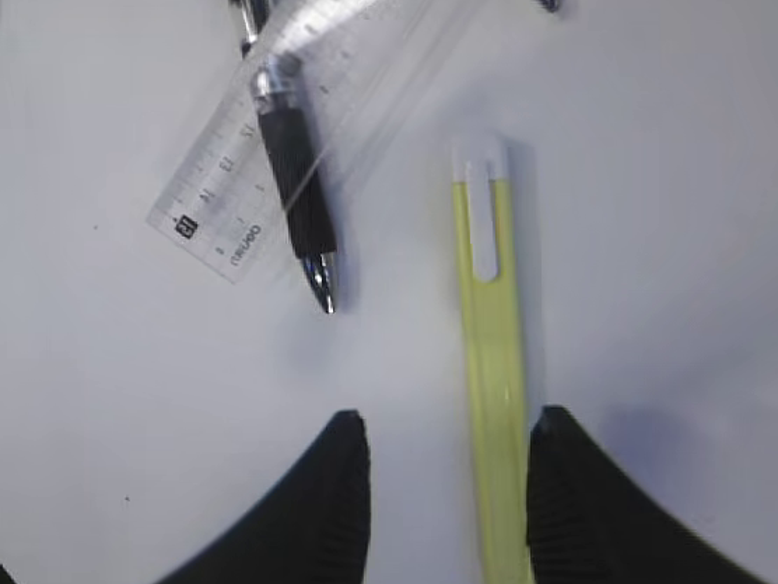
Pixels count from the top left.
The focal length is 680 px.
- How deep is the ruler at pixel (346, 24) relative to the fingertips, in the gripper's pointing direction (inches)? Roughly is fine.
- 3 in
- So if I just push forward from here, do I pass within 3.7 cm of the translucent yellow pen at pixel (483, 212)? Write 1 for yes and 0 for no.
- 1
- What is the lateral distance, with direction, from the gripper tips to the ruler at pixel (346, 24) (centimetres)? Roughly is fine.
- 2 cm to the left
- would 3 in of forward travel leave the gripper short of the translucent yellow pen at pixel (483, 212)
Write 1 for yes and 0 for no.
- 0
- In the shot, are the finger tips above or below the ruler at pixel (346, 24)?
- below
